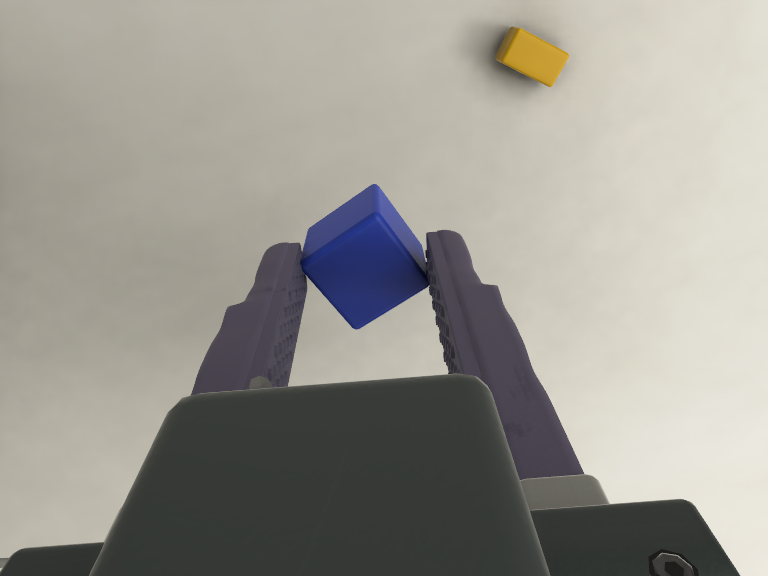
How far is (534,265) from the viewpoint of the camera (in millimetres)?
387

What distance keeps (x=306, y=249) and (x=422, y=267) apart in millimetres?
37

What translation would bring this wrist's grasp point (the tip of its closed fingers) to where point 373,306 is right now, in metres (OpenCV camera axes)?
(0.003, 0.015, -0.003)

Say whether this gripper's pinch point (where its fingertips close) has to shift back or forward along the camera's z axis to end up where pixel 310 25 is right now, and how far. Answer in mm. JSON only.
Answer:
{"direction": "forward", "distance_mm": 138}

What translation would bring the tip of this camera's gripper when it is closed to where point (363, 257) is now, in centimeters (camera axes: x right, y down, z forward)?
(0.0, 0.0, -1.2)

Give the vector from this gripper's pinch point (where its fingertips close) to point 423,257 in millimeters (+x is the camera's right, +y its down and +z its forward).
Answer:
(19, -1, 7)

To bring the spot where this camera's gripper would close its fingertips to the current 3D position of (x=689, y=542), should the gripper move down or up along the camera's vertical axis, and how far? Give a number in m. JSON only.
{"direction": "down", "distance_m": 0.036}

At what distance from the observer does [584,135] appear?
34.1 centimetres

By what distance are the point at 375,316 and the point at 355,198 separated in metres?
0.04

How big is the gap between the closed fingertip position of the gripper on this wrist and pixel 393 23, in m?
0.20

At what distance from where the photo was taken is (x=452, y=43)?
0.31 m

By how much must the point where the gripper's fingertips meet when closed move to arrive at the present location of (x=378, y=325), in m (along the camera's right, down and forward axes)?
(0.002, 0.038, 0.240)

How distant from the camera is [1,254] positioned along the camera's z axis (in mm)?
371

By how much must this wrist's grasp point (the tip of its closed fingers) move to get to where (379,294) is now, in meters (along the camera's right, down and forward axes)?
(0.005, 0.011, -0.005)

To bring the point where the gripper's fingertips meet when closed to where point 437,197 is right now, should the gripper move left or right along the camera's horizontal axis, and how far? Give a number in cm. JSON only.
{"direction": "right", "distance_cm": 4.3}

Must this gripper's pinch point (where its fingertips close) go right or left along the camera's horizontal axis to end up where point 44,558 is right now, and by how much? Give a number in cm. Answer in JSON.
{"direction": "left", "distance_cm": 3.3}

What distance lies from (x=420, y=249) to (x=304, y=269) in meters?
0.04

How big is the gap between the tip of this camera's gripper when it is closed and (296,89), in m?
0.20

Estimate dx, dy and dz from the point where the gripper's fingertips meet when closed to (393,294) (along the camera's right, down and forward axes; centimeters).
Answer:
(0.9, 1.1, -0.5)

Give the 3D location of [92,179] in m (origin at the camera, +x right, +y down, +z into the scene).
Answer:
(-0.192, -0.072, 0.346)
